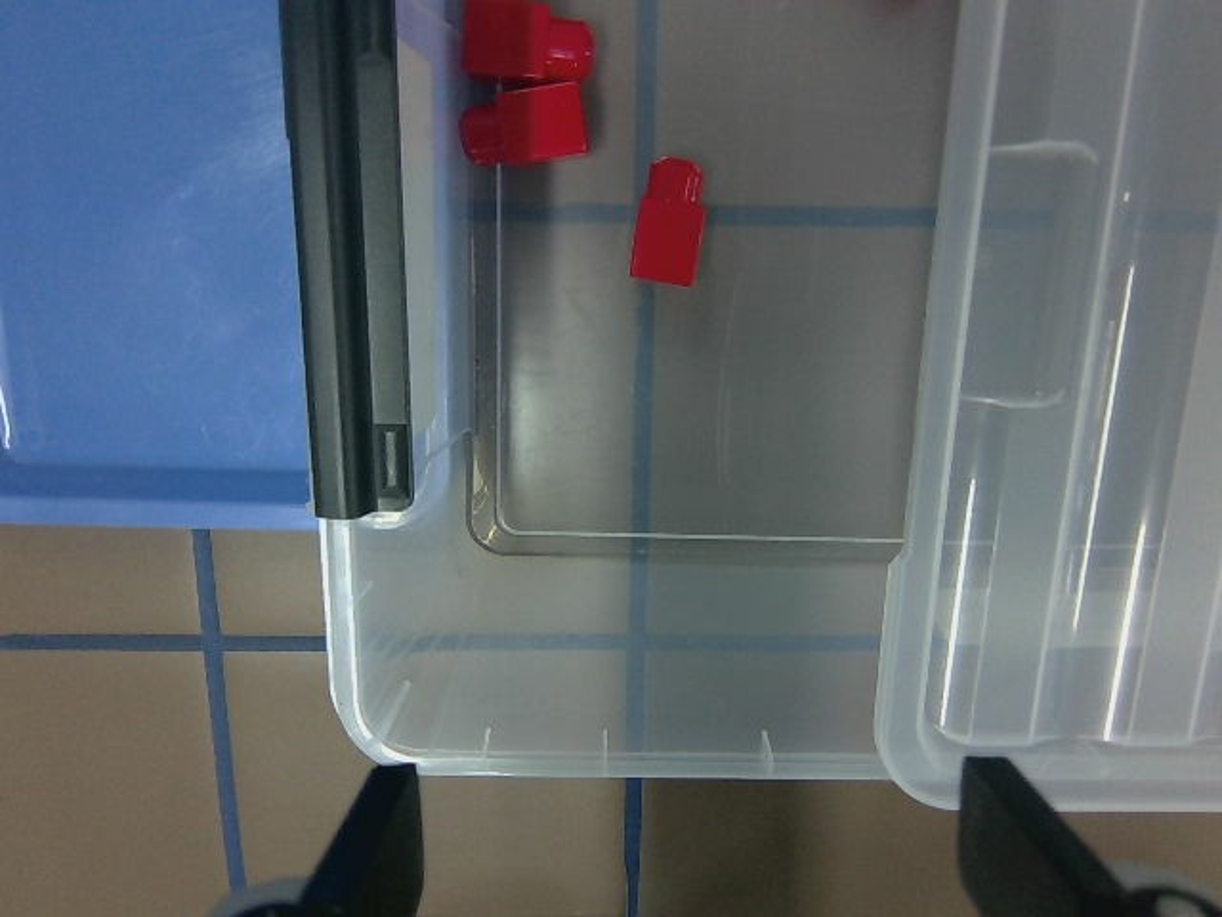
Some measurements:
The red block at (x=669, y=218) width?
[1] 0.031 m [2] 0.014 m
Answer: 1
